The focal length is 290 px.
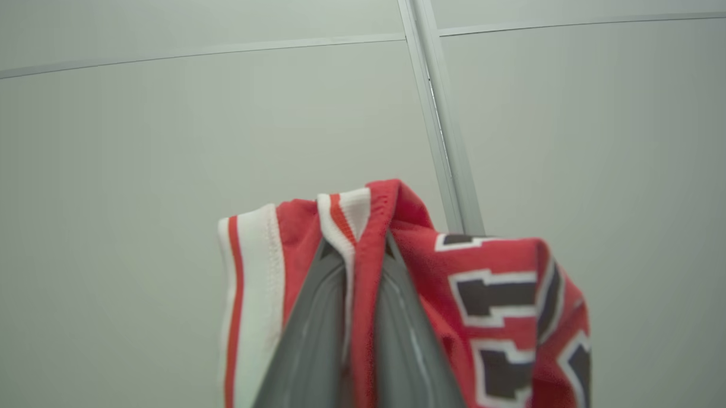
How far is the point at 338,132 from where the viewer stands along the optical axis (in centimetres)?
57.0

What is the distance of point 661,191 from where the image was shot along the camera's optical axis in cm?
59.8

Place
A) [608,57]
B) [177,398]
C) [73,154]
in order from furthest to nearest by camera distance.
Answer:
[608,57], [73,154], [177,398]

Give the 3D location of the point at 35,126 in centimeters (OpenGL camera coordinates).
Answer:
(-61.7, 14.6, -50.9)

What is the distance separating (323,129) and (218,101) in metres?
0.21

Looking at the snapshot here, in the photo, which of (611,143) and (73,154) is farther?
(611,143)

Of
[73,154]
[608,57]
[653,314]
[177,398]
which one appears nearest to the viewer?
[177,398]

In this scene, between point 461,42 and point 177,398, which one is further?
point 461,42

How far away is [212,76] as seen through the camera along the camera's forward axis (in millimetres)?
566

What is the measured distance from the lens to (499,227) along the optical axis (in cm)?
56.0

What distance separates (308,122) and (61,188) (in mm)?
457

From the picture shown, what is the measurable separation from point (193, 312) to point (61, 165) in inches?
14.45

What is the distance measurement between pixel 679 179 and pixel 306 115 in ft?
2.68

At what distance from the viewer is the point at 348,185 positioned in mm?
548

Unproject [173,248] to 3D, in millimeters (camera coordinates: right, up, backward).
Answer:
(-328, -78, -498)

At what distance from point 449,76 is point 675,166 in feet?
1.77

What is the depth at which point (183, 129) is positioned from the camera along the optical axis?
540 millimetres

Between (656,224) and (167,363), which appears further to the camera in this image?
(656,224)

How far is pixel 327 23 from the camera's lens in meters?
0.61

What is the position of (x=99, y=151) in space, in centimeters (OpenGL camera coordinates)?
(-48.6, 9.7, -51.5)

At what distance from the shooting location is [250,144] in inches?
21.58

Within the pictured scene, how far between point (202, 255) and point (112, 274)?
15.0 centimetres

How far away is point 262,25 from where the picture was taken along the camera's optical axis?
1.951 feet
